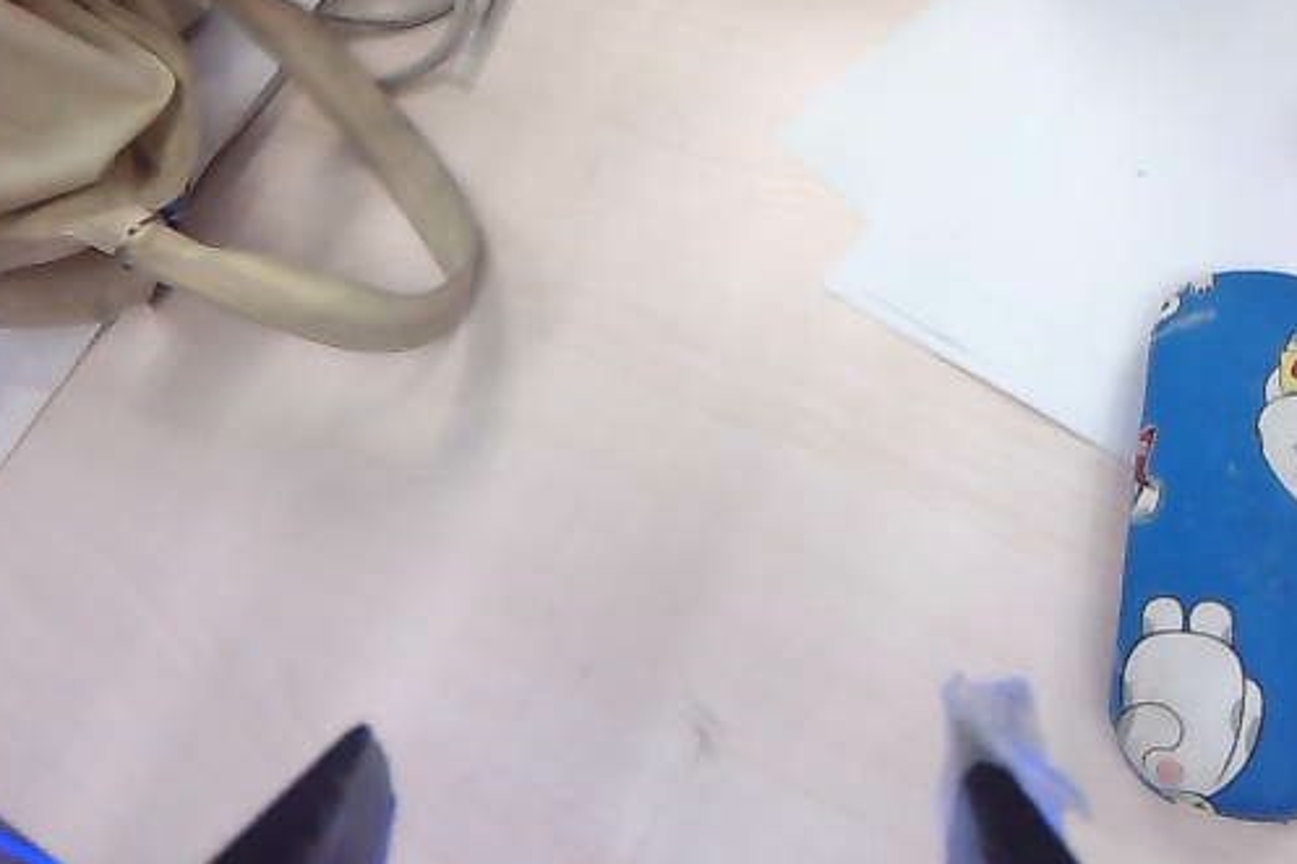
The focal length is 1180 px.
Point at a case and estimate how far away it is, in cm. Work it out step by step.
Location: (1240, 583)
Edges: (1224, 811), (1259, 272)
Apparent span = √((1259 − 1224)² + (811 − 272)²) = 540 px
Physical span ≈ 15.8 cm
Distance from the camera = focal length × physical span ÷ apparent span = 1180 × 15.8 ÷ 540 = 34.5 cm
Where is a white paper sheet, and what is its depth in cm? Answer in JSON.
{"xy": [1141, 105], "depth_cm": 45.8}
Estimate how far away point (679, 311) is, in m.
0.471
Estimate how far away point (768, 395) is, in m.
0.440
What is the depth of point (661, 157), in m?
0.517
